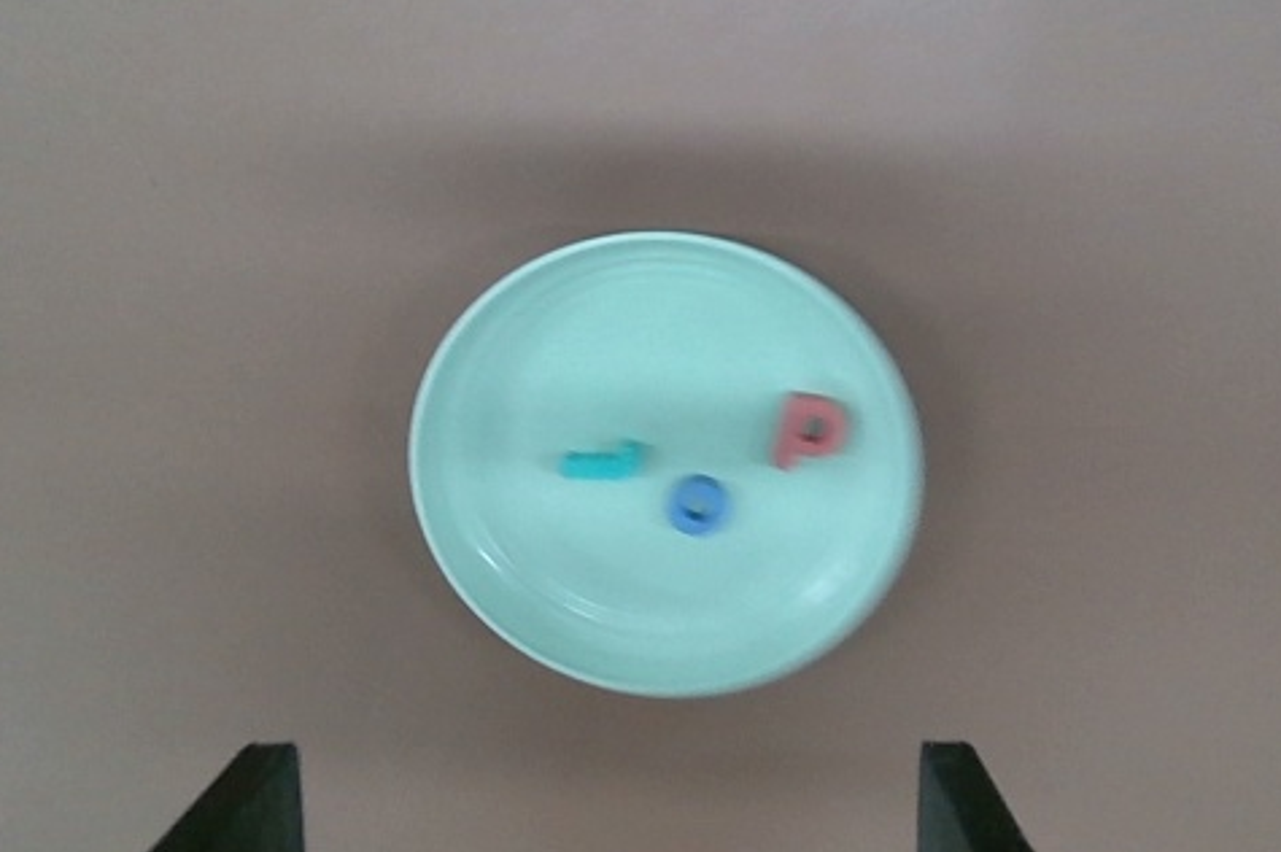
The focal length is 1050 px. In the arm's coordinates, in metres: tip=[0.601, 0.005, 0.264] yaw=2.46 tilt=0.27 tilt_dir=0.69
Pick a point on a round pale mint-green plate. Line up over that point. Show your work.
Round pale mint-green plate: at (667, 343)
Where the gripper would land: (689, 298)
Gap right in the picture ~ -0.009 m
Gap up in the picture ~ -0.019 m
Picture right, in the arm's axes = (cos(yaw), sin(yaw)) = (cos(2.46), sin(2.46)) = (-0.777, 0.630)
Picture up, in the arm's axes = (-sin(yaw), cos(yaw)) = (-0.630, -0.777)
Move = gap right * picture right + gap up * picture up = -0.009 * (-0.777, 0.630) + (-0.019) * (-0.630, -0.777) = (0.019, 0.009) m
Goal = tip + move = (0.601, 0.005) + (0.019, 0.009) = (0.620, 0.014) m
Length of the move = sqrt(0.019**2 + 0.009**2) = 0.021 m
Lined up to begin with (within 0.02 m)? 0.021 >= 0.02, so no
